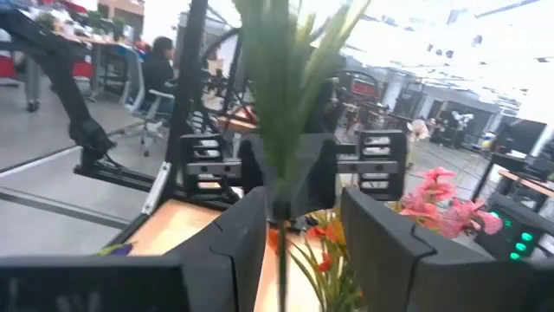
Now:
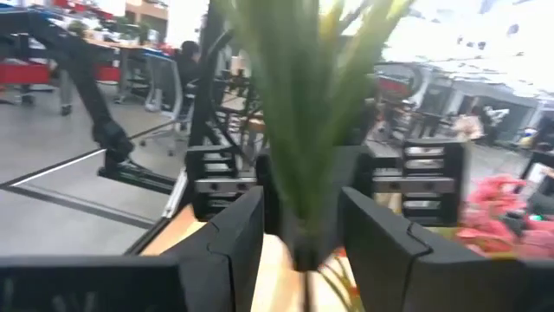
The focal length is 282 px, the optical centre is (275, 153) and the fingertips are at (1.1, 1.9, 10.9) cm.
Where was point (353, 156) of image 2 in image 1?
[320, 142]
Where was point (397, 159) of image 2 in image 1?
[356, 146]
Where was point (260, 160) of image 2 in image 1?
[245, 145]
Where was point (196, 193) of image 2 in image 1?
[187, 176]
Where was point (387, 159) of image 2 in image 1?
[348, 146]
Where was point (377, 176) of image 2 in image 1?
[341, 160]
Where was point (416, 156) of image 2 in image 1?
[371, 144]
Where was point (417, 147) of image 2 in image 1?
[372, 137]
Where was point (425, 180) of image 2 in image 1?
[375, 163]
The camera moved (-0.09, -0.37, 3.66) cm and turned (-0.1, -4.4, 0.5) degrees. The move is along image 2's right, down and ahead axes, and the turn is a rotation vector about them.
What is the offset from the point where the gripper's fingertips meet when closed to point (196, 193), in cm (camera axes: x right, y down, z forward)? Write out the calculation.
In image 1: (187, 176)
Lens distortion: small, but the shift is too small to rely on once the turn is undone
Estimated depth ≈ 20.1 cm
Right of the camera = (x − centre x) × depth / focal length = (196 − 275) × 20.1 / 282 = -5.6 cm
Down from the camera = (y − centre y) × depth / focal length = (193 − 153) × 20.1 / 282 = 2.9 cm
Offset = (right, down, depth) − fingertips = (-5.6, 2.9, 20.1) − (1.1, 1.9, 10.9) = (-6.7, 1.0, 9.2) cm
Would closing now pinch that exact spot? no
